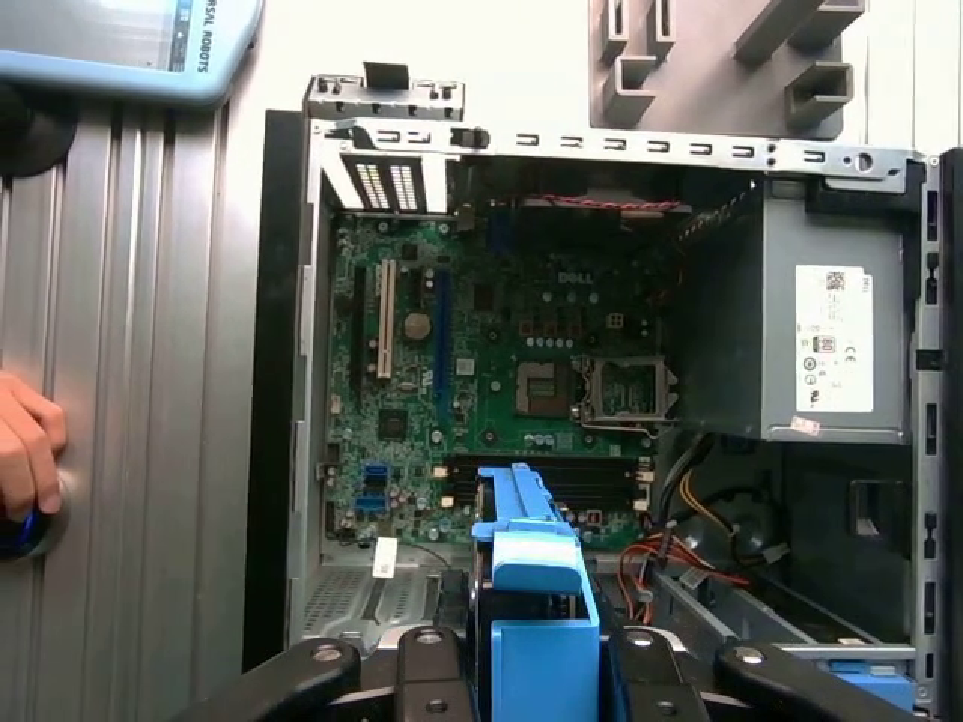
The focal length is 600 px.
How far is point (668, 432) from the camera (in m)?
0.460
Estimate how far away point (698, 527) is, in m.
0.457
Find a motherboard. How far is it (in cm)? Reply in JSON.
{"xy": [500, 342], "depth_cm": 44.4}
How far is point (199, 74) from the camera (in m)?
0.423
